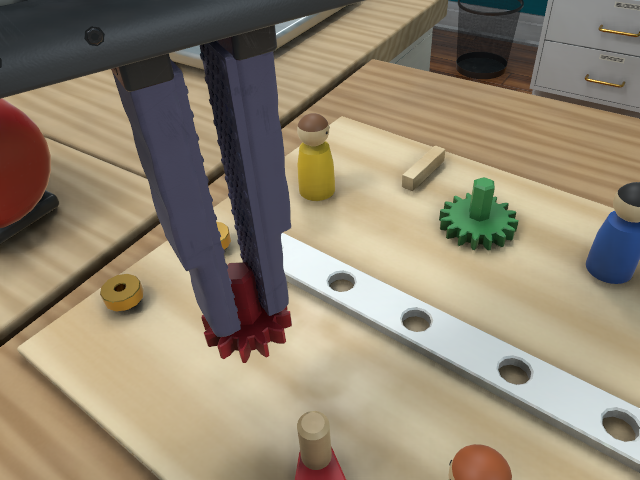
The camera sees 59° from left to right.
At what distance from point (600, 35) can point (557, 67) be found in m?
0.18

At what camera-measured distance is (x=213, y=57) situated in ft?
0.59

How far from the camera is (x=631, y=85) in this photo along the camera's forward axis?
6.416 feet

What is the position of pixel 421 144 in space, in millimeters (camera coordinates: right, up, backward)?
(86, 81, -485)

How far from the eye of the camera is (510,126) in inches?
20.25

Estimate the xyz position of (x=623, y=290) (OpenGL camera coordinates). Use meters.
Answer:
(0.187, -0.031, -0.351)

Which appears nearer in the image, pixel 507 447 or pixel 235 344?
pixel 235 344

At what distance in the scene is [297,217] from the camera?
419 millimetres

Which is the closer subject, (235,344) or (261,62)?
(261,62)

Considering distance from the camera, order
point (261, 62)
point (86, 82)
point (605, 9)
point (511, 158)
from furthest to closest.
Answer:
1. point (605, 9)
2. point (86, 82)
3. point (511, 158)
4. point (261, 62)

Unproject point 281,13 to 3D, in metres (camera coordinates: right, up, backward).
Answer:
(-0.011, 0.064, -0.161)

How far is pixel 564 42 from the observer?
6.546 ft

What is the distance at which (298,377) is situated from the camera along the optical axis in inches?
12.39

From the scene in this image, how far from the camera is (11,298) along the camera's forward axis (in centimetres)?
38.2

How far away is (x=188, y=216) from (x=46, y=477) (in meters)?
0.18

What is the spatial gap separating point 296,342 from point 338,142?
21.8 cm

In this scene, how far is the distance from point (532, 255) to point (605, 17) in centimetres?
185.7

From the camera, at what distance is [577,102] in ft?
7.06

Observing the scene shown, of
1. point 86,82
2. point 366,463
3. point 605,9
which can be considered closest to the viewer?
point 366,463

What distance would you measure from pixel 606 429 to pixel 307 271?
0.612 ft

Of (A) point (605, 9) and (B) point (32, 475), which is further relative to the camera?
(A) point (605, 9)

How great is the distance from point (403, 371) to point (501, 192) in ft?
0.60

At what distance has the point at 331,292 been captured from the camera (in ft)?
1.15
